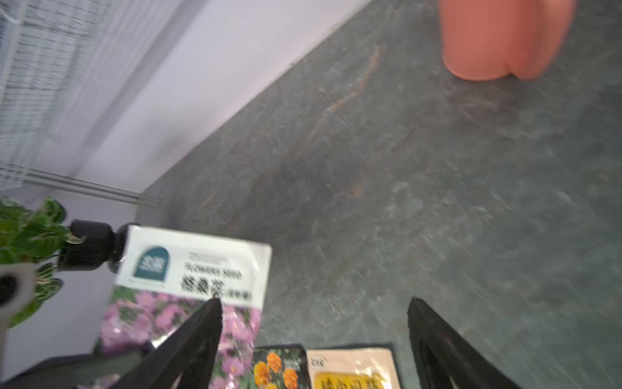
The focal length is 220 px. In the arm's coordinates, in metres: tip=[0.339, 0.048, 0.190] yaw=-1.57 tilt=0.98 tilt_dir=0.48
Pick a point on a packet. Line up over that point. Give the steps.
Packet: at (357, 368)
Where the gripper would land: (407, 294)
Error right in the picture ≈ -0.062 m
Error up in the picture ≈ -0.071 m
Picture right, in the arm's axes = (cos(yaw), sin(yaw)) = (cos(-1.57), sin(-1.57)) = (0.001, -1.000)
Picture up, in the arm's axes = (-sin(yaw), cos(yaw)) = (1.000, 0.001)
Move = error right · picture right + error up · picture up = -0.062 · (0.001, -1.000) + (-0.071) · (1.000, 0.001) = (-0.071, 0.062) m
Goal = tip + move = (0.339, 0.048) + (-0.071, 0.062) = (0.268, 0.110) m
Length of the move = √((-0.071)² + 0.062²) = 0.094 m
Lined up before the move (within 0.02 m)? 0.094 ≥ 0.02, so no
